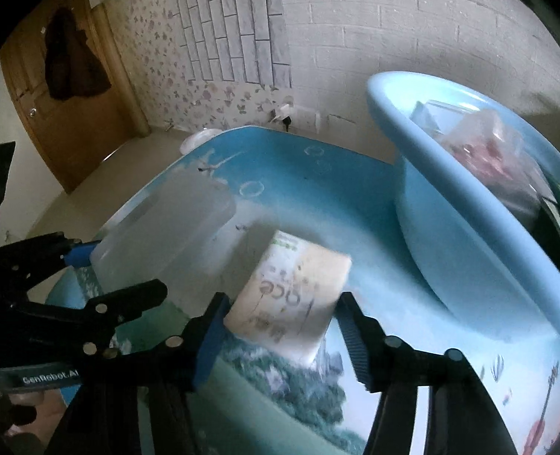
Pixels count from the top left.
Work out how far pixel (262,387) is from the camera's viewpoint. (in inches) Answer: 3.8 inches.
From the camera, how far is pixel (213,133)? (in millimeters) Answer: 973 millimeters.
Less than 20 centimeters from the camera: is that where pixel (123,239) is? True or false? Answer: True.
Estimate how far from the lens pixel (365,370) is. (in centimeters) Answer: 6.5 centimeters.
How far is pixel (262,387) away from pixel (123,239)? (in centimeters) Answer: 13.1 centimeters.
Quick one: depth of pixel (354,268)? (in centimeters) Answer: 13.7 centimeters.
